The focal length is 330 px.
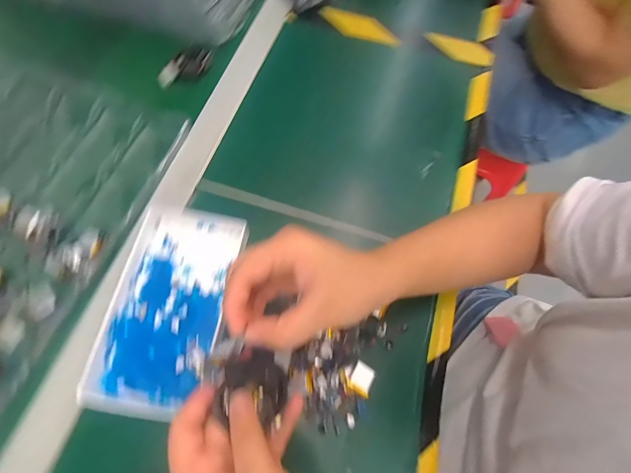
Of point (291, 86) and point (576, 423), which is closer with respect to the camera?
point (576, 423)

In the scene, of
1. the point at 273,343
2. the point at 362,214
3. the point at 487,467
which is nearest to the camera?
the point at 273,343

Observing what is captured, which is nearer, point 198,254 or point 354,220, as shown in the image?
point 198,254

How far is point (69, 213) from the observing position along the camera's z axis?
1.139 ft

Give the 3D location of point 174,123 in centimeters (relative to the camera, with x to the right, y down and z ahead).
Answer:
(-17.1, -13.7, 39.7)

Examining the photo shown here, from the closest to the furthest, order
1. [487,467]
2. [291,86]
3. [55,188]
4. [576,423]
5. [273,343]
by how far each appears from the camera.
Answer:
[273,343], [576,423], [487,467], [55,188], [291,86]

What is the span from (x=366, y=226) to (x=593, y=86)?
1.809 ft

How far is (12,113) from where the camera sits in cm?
39.6

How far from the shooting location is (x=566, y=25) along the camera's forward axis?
1.567ft

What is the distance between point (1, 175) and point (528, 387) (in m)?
0.574

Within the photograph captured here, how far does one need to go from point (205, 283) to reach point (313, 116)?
0.579 metres

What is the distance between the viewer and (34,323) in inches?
12.05

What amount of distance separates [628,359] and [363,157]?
67.0 centimetres

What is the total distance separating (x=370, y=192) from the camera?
0.868m

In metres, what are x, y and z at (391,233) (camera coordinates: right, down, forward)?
(0.211, -0.009, 0.911)

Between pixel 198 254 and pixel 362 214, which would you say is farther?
pixel 362 214

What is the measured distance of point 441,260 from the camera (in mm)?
260

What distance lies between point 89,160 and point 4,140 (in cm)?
11.0

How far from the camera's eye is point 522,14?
0.667 meters

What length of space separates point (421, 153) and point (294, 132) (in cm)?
32.0

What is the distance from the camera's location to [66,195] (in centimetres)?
35.5

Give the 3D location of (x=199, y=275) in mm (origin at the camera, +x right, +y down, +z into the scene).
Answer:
(-114, 38, 323)

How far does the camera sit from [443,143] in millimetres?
661
